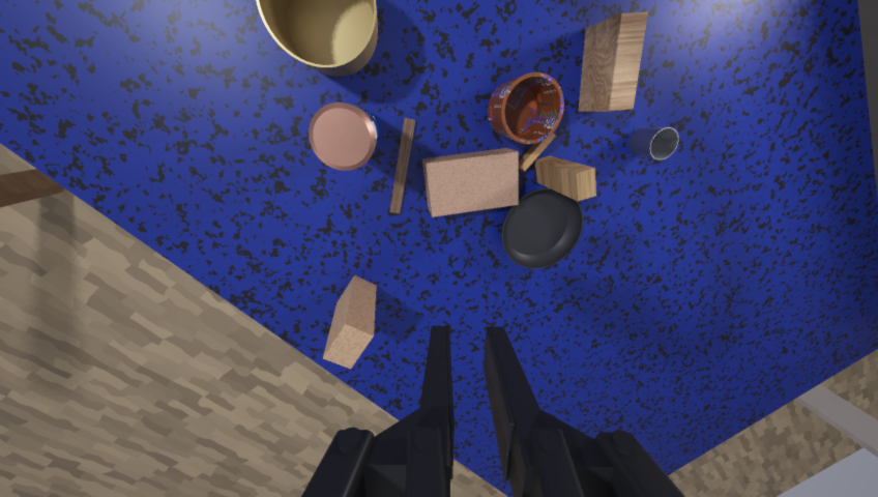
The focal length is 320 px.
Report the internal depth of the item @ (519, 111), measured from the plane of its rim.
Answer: 54 mm
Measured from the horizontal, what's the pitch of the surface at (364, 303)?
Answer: 90°
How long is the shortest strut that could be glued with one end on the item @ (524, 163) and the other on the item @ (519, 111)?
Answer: 19 mm
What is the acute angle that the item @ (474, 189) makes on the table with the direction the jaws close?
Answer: 6°
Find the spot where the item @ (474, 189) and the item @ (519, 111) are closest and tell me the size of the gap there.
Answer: 11 mm
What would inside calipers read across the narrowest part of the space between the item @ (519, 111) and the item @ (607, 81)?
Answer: 53 mm
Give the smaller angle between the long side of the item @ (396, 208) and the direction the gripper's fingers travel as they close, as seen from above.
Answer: 79°
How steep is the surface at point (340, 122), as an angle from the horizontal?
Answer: 0°
